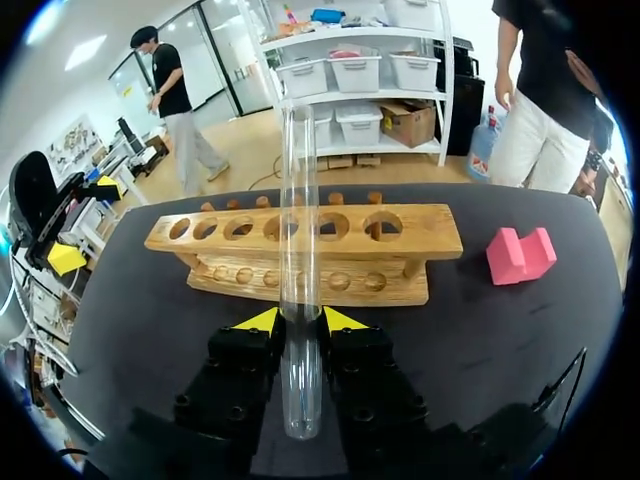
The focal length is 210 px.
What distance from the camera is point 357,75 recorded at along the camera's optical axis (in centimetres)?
92.1

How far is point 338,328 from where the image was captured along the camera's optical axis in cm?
8.3

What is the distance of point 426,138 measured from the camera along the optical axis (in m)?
1.250

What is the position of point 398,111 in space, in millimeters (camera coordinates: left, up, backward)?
(-575, 763, -1079)

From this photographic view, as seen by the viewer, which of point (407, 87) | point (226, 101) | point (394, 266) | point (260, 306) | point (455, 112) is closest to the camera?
point (394, 266)

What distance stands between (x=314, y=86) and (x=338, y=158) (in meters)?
0.601

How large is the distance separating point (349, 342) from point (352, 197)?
0.200 meters

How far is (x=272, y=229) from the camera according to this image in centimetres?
13.3

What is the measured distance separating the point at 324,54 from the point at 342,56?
1.776 feet

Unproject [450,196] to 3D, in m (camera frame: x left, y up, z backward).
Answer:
(-0.179, 0.045, -0.217)

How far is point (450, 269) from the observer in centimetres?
16.5

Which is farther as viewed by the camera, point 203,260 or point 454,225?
point 203,260

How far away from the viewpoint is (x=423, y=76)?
32.82 inches

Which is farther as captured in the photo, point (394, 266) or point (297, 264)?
point (394, 266)

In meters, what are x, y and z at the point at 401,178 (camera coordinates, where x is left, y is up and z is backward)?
(-0.653, 0.376, -1.326)

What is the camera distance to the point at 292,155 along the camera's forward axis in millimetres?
112

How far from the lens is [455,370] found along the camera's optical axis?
0.361 feet

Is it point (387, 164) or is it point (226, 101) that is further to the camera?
point (226, 101)

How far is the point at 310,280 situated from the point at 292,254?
1.5cm

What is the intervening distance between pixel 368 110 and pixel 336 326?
4.923 feet

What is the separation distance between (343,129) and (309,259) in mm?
1390

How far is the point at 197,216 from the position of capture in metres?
0.156

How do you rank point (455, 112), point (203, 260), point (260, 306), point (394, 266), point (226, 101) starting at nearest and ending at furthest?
1. point (394, 266)
2. point (260, 306)
3. point (203, 260)
4. point (455, 112)
5. point (226, 101)
